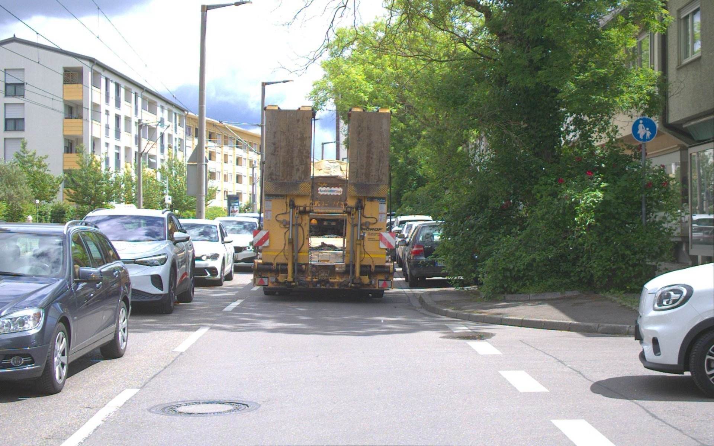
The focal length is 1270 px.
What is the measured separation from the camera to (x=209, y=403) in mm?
10661

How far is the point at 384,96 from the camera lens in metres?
48.9

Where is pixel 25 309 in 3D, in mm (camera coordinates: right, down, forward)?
(-2722, 742, 10525)

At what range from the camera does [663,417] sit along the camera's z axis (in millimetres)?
9896

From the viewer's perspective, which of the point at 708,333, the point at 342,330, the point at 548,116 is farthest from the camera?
the point at 548,116

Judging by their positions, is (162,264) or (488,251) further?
(488,251)

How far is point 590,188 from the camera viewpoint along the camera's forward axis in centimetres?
2312

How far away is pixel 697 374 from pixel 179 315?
10.5m

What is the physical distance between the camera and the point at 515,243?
72.6 feet

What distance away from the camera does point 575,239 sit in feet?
69.6

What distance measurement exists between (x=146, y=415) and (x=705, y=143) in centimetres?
2070

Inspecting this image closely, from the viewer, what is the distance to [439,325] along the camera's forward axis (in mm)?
18776

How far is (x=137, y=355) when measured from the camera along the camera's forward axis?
1401 cm

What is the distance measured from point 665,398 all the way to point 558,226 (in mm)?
10929

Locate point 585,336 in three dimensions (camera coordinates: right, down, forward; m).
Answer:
(3.01, 1.53, 16.63)

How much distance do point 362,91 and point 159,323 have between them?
29.9m

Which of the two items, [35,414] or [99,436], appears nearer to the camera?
[99,436]

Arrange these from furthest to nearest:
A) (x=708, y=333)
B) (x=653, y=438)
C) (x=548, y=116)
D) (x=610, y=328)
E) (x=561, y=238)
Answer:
(x=548, y=116)
(x=561, y=238)
(x=610, y=328)
(x=708, y=333)
(x=653, y=438)

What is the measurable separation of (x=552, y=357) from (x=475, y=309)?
6.73m

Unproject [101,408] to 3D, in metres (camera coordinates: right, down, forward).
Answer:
(-2.05, 1.53, 10.32)

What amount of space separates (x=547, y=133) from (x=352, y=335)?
735 centimetres

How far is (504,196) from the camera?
2243 centimetres

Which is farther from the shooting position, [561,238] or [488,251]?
[488,251]
